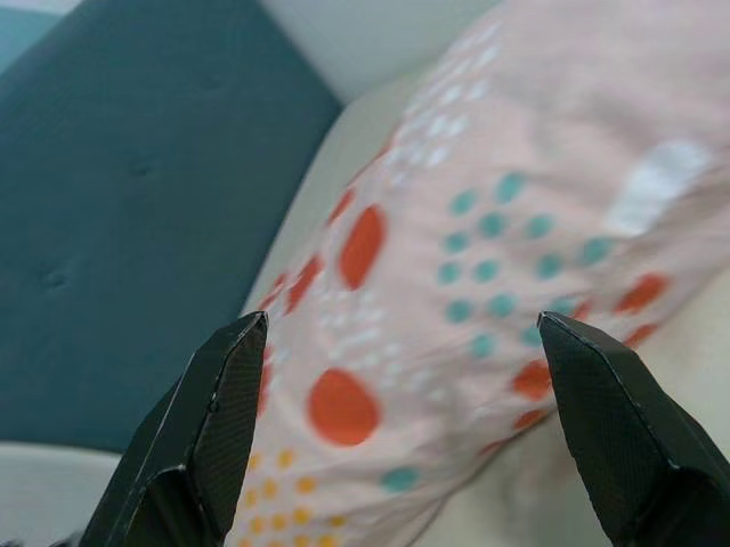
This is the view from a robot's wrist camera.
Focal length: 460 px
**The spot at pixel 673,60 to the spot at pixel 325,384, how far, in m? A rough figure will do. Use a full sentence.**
Taking depth into account, the spot at pixel 673,60 and the spot at pixel 325,384 are 0.25 m apart.

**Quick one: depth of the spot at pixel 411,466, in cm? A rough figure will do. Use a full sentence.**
From the viewpoint of this photo, the spot at pixel 411,466 is 28 cm away.

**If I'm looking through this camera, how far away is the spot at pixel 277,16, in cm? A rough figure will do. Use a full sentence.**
The spot at pixel 277,16 is at a depth of 86 cm.

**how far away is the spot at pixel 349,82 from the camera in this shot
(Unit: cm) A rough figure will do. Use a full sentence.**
The distance between the lens and the spot at pixel 349,82 is 91 cm.

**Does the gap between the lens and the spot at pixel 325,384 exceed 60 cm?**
No.

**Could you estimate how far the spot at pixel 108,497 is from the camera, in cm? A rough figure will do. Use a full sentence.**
Relative to the camera, the spot at pixel 108,497 sits at a depth of 6 cm.

